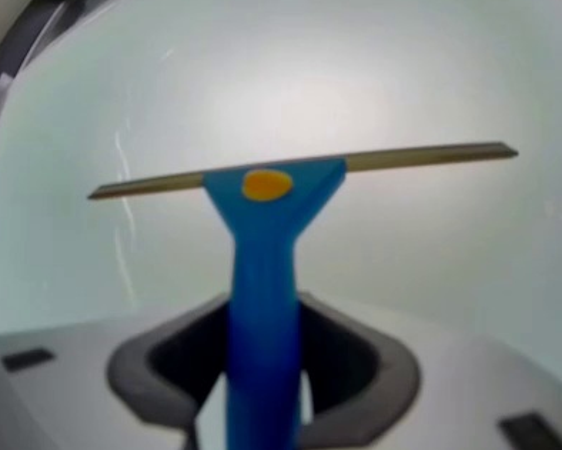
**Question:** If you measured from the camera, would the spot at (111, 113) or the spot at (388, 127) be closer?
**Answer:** The spot at (388, 127).

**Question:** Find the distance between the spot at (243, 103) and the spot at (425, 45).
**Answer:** 181 millimetres.

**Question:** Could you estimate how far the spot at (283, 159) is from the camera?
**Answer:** 150 millimetres.

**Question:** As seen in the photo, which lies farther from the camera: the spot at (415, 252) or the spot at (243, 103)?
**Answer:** The spot at (243, 103).

